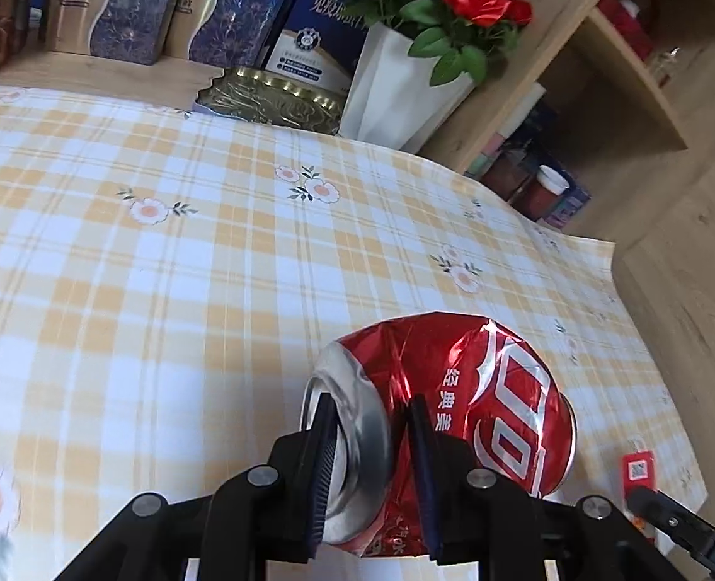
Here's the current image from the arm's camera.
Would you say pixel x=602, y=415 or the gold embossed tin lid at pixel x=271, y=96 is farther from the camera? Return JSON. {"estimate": "gold embossed tin lid at pixel x=271, y=96"}
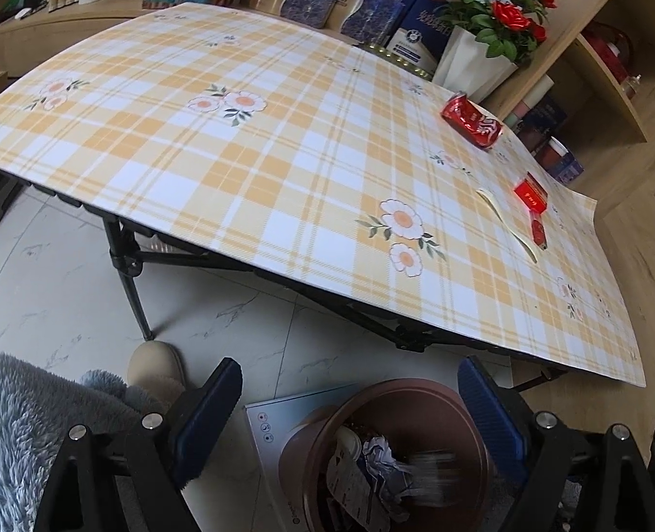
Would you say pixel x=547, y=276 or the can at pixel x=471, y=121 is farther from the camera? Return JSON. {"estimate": "can at pixel x=471, y=121"}
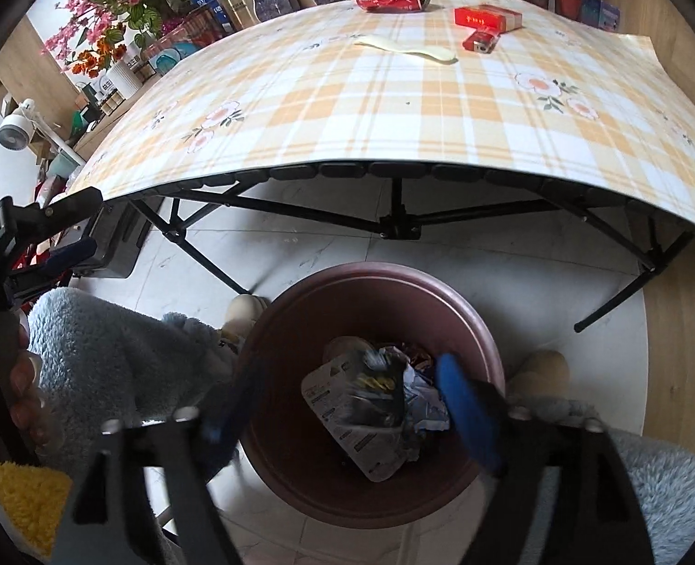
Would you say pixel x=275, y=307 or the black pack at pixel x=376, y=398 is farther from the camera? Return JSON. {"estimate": "black pack at pixel x=376, y=398"}
